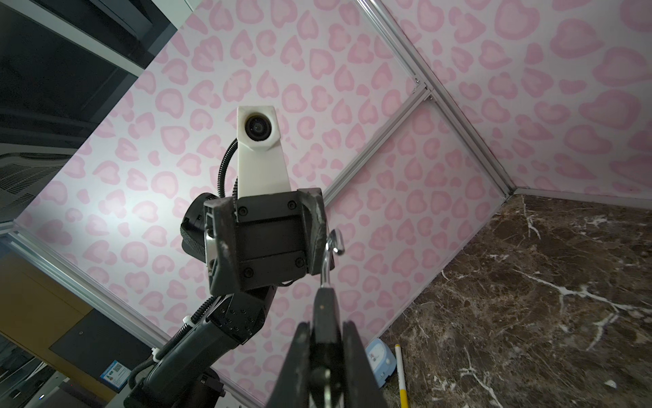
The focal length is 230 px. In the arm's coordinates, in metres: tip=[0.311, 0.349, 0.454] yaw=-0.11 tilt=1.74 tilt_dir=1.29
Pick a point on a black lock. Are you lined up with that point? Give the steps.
Black lock: pixel (326, 310)
Where the gripper would land if it went straight down: below the image
Gap right in the image ≈ 0.010 m
Gap up in the image ≈ -0.002 m
Image right, in the arm's axes = (cos(yaw), sin(yaw)) = (cos(-0.11), sin(-0.11)) = (0.994, -0.110)
Image up, in the arm's axes = (-sin(yaw), cos(yaw)) = (0.110, 0.994)
Move = gap right × image right + gap up × image up = 0.010 × (0.994, -0.110) + (-0.002) × (0.110, 0.994) = (0.010, -0.003) m
New position = tip + move = (0.311, 0.349) + (0.010, -0.003) = (0.321, 0.346) m
Length of the move = √(0.010² + (-0.003)²) = 0.010 m
Lined up (within 0.02 m)? 0.010 < 0.02, so yes
